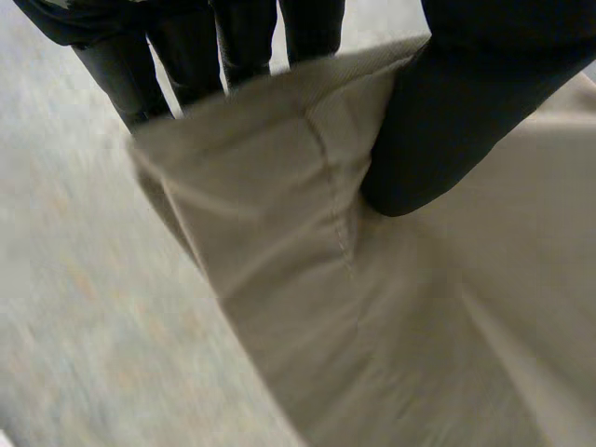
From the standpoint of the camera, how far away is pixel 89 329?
61.8 centimetres

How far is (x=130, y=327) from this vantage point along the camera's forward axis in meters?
0.634

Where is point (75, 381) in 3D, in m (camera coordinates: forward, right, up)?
(0.605, -0.373, -0.259)

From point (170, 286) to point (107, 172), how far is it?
0.748ft

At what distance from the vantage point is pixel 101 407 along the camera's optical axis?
61.2 centimetres

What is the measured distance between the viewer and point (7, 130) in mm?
611

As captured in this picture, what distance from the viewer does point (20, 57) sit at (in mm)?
612

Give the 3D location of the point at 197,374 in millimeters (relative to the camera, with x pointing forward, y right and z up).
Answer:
(649, -180, -265)

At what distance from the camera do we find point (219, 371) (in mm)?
657

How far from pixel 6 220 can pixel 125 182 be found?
19.6 cm

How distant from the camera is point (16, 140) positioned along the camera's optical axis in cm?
61.2

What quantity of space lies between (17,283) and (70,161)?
0.220 metres

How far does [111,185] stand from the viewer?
636 millimetres

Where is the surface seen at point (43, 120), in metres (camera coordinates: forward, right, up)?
(0.620, -0.438, 0.182)

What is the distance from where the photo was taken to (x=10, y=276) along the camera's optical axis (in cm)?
59.7

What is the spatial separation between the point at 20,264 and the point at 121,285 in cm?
16.3

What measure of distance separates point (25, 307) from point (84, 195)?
0.207 metres

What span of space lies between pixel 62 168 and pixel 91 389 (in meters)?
0.380
